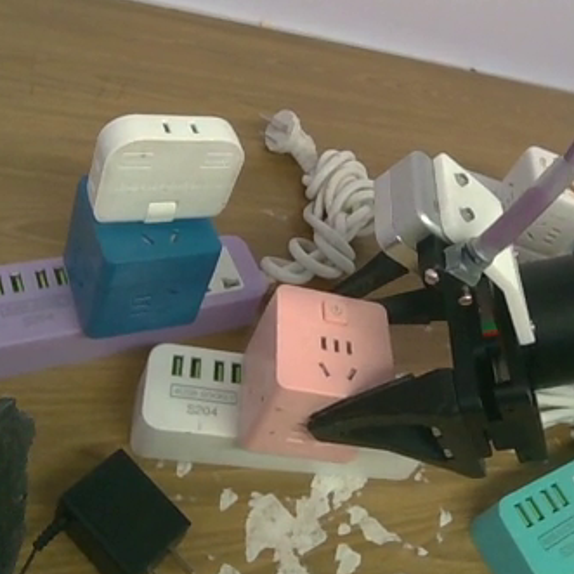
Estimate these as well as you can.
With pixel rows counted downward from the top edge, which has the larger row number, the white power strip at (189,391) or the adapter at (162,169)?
the white power strip
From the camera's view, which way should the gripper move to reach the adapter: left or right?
left
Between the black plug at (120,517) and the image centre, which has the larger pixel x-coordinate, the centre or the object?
the centre
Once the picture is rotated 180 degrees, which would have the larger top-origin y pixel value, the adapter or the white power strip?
the adapter
